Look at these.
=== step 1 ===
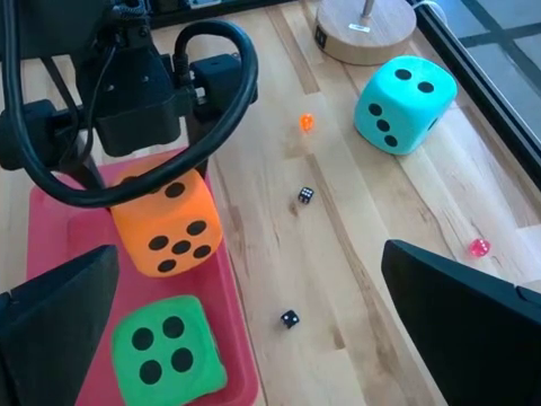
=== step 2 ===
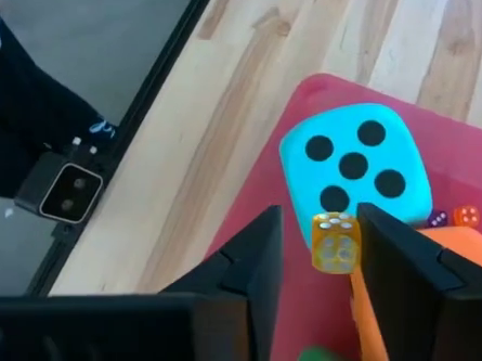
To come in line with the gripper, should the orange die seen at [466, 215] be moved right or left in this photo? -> left
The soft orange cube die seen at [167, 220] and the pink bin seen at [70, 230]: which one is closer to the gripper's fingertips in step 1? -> the soft orange cube die
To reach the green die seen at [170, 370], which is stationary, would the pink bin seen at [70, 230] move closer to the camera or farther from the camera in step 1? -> closer
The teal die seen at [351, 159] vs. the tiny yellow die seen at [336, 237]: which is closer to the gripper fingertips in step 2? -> the tiny yellow die
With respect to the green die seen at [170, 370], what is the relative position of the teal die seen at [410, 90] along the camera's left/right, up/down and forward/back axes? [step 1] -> 24.2 cm to the right / 24.7 cm up / 11.6 cm forward
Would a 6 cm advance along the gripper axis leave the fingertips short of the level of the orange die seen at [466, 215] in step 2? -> yes
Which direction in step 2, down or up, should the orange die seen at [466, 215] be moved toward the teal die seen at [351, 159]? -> up
